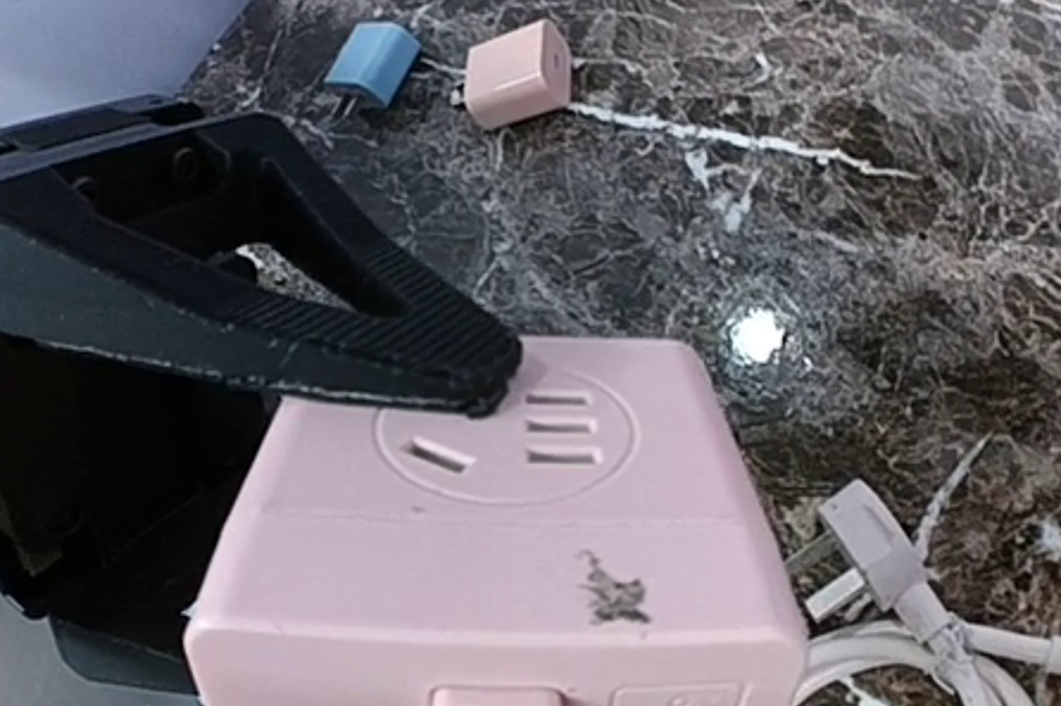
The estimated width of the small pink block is 5 cm.
